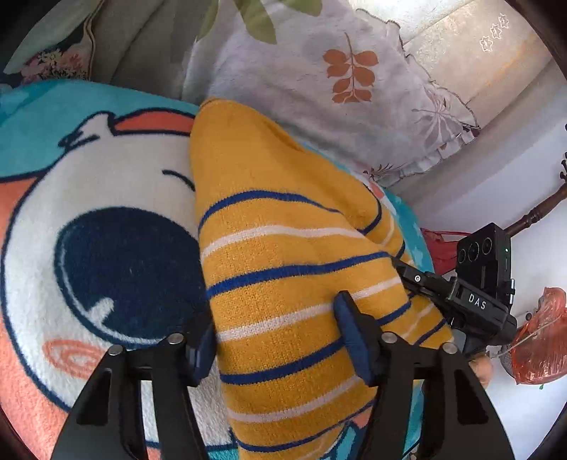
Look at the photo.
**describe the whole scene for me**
A mustard-yellow garment with navy and pale stripes is bunched up over a bed with a colorful printed sheet. A black gripper at the right edge holds it, while another pair of black jaws reaches in from the bottom. Pale pillows with leaf and flower designs lie along the top.

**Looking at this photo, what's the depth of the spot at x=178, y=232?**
13.4 cm

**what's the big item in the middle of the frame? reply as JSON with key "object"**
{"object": "mustard-yellow striped garment"}

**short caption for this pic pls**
Gripper handling striped clothing over a bed

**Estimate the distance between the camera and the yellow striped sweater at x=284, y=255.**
10.4 cm

